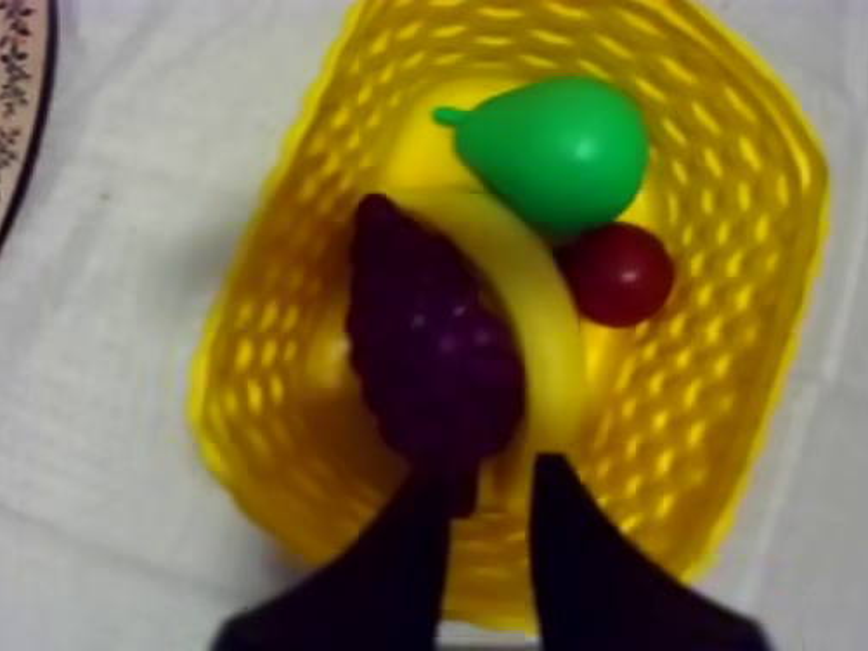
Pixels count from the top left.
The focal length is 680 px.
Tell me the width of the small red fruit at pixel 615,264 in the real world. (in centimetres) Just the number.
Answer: 4.2
